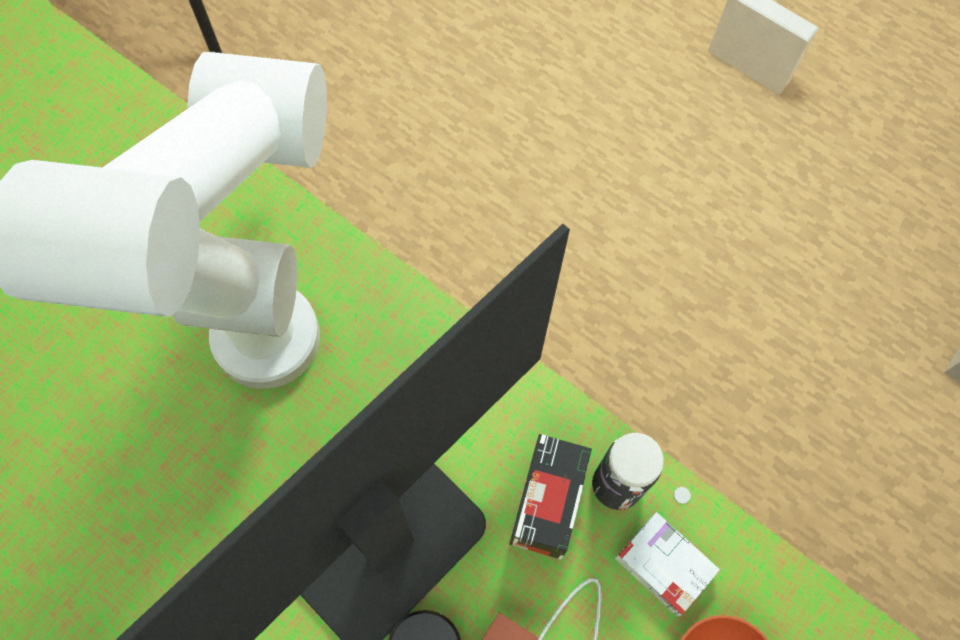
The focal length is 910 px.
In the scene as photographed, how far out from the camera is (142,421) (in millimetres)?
1152

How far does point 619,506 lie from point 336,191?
4.062 feet

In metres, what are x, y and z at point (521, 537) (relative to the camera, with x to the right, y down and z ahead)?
(0.047, 0.246, 1.032)

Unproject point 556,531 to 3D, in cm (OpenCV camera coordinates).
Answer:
(8.7, 24.0, 103.5)

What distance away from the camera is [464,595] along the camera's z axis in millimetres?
1080

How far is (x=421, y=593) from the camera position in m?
1.07

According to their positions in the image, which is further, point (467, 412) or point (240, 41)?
point (240, 41)

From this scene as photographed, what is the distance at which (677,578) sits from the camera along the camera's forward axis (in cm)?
106.1

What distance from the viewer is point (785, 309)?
6.583ft

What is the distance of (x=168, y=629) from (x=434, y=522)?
46.2 centimetres

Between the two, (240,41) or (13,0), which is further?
(240,41)

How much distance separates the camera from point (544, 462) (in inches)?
41.89

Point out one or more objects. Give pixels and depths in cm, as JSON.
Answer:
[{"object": "box", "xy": [667, 564], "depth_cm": 106.6}, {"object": "monitor", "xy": [361, 496], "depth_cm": 84.5}]

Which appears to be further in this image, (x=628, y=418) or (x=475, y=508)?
(x=628, y=418)

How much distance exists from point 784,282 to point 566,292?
487 millimetres

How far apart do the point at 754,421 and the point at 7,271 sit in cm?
157.9

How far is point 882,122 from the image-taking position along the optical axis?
2.19 meters

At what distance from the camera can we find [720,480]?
1.86m
